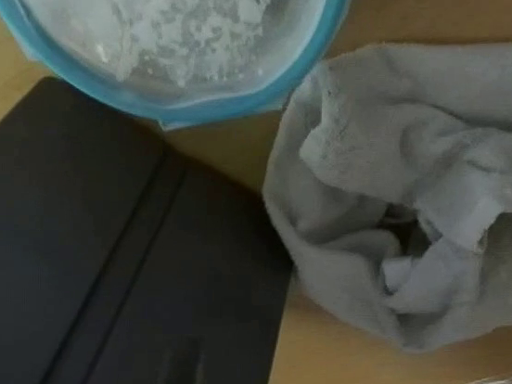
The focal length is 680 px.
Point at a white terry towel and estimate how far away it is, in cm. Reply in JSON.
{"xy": [455, 144], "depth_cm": 34.5}
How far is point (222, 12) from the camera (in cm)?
28.5
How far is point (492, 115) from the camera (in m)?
0.34
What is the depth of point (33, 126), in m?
0.38
